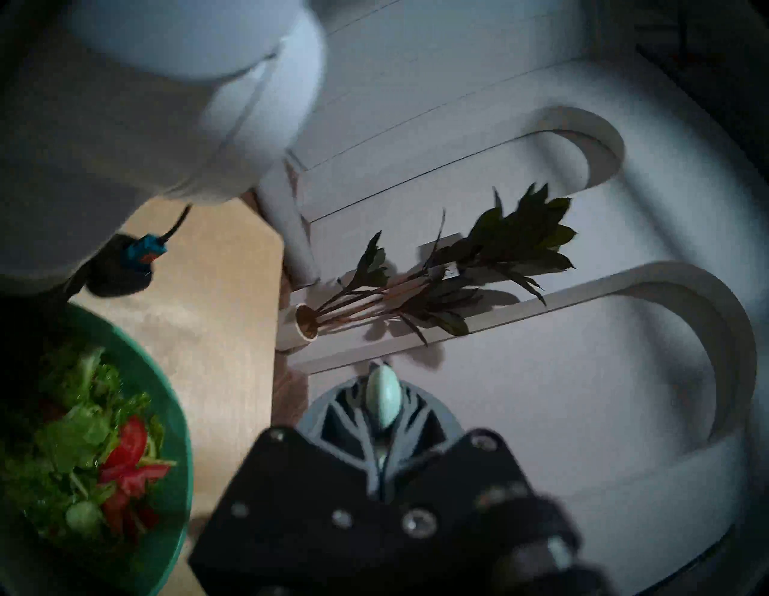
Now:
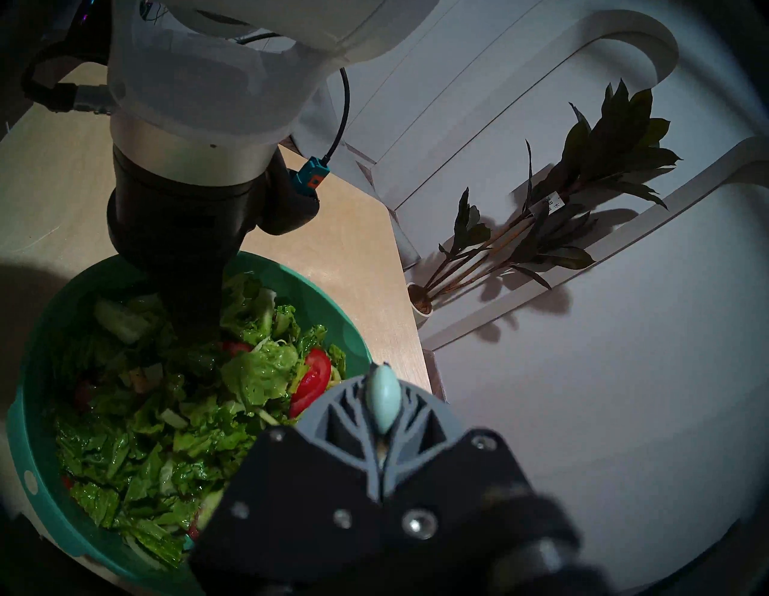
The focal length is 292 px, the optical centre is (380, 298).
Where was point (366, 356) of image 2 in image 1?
[185, 438]
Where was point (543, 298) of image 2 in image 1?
[419, 350]
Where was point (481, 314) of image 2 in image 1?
[361, 351]
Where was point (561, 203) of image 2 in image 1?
[456, 273]
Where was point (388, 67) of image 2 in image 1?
[348, 86]
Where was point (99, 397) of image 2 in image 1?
out of view
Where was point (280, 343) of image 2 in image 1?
[94, 412]
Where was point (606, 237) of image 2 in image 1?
[485, 313]
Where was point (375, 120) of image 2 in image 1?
[319, 131]
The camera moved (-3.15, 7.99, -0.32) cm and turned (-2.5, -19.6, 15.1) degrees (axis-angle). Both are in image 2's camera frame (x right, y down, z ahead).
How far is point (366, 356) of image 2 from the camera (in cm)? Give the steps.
In image 1: (185, 438)
Lens distortion: too large to triangulate
Depth by eye ≈ 26.3 cm
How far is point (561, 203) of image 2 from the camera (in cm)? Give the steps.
In image 1: (456, 273)
Lens distortion: too large to triangulate
Depth by eye ≈ 110.5 cm
